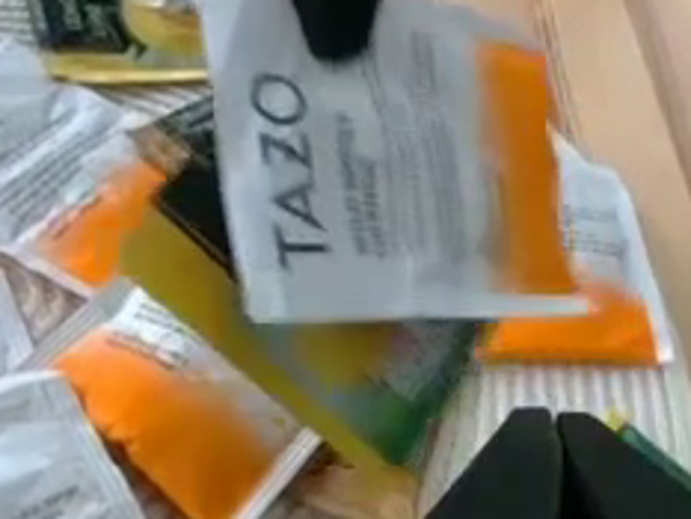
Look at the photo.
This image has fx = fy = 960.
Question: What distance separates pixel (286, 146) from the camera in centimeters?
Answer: 16.3 cm

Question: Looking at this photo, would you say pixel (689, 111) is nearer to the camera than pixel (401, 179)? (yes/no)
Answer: No

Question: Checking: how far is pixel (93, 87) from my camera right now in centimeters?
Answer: 29.1 cm

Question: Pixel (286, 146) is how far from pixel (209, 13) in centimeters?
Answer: 2.5 cm

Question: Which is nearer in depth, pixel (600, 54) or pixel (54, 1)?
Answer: Pixel (54, 1)

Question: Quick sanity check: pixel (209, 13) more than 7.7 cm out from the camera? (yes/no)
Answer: Yes

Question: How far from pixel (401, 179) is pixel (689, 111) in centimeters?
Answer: 22.5 cm

